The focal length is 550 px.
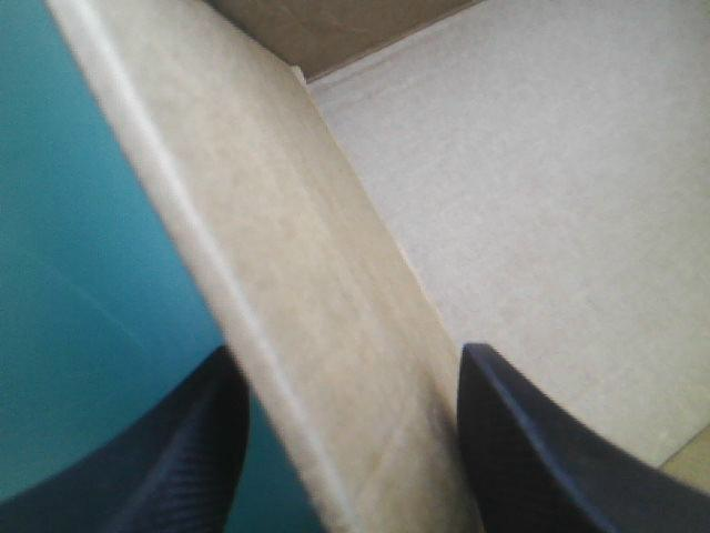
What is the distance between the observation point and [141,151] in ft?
0.231

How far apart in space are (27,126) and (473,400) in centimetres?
31.7

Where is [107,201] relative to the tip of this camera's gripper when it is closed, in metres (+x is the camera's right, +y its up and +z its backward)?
(-0.142, 0.053, -0.198)

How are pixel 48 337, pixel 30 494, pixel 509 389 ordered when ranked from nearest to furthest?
pixel 30 494, pixel 509 389, pixel 48 337

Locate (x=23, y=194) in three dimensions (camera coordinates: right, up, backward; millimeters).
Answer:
(-184, 25, -313)

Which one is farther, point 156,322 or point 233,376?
point 156,322

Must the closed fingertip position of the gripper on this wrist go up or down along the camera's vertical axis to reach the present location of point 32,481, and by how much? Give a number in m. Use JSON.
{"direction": "down", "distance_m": 0.092}

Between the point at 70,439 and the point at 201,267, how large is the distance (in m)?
0.272

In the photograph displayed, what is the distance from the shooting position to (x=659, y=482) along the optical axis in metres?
0.068

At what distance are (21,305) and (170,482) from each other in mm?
274

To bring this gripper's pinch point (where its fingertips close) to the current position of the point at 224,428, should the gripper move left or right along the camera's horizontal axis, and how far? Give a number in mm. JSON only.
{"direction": "left", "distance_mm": 24}

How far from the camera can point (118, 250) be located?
31.3cm

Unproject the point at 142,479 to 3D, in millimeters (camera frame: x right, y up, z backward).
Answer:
(-26, -30, -70)

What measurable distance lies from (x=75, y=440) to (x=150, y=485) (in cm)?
26.1

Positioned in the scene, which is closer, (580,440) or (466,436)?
(580,440)

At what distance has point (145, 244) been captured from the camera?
315mm

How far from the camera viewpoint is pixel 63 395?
0.961ft

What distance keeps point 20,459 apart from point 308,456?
283 millimetres

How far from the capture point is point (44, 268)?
306 millimetres

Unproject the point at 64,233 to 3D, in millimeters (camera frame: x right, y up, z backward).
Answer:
(-161, 3, -311)

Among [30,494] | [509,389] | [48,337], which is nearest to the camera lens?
[30,494]

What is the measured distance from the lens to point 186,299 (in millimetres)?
311

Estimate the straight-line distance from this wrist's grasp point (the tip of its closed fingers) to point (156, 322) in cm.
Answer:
21.7

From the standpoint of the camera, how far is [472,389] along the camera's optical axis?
0.106 metres

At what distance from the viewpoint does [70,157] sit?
32.1cm

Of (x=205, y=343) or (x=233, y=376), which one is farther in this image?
(x=205, y=343)

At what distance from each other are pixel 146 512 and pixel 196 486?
0.069 ft
